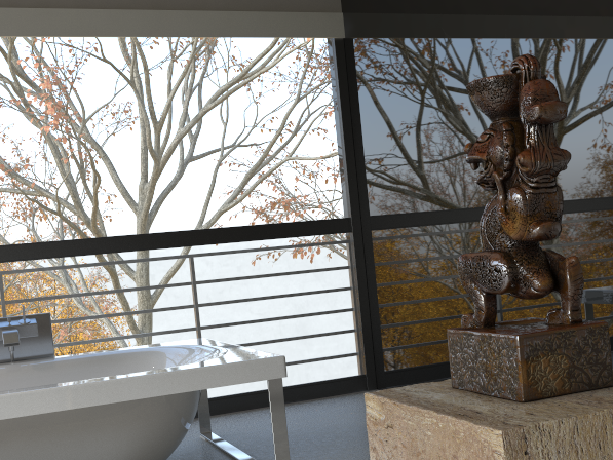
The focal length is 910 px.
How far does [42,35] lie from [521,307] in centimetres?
294

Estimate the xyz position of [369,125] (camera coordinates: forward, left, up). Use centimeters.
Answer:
(541, -37, 62)

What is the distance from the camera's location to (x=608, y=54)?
10.9 ft

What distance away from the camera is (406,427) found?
1017 mm

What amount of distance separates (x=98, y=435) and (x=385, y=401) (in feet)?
8.55

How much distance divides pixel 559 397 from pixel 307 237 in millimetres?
6623

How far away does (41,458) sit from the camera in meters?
3.41

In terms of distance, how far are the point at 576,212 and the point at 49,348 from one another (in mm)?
2577

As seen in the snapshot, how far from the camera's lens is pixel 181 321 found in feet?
22.8

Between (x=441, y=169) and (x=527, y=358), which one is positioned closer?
(x=527, y=358)

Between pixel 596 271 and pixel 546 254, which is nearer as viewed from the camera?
pixel 546 254

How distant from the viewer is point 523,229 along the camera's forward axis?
100 centimetres

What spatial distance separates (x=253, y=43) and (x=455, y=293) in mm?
3936

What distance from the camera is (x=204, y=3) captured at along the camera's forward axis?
212 inches

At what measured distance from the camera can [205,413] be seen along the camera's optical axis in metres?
4.66

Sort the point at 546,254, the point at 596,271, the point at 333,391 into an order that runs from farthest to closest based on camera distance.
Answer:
1. the point at 333,391
2. the point at 596,271
3. the point at 546,254

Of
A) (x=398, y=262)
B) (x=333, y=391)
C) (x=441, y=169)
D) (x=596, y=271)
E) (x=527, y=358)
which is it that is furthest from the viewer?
(x=333, y=391)

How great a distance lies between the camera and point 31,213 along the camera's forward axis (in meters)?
21.6

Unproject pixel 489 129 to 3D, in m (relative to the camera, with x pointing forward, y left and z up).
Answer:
(1.05, -0.21, 0.12)

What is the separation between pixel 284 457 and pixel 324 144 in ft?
15.4

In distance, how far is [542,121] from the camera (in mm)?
970

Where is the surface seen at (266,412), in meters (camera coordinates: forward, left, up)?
(5.21, 0.23, -1.05)

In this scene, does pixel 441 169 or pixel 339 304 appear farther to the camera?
pixel 339 304
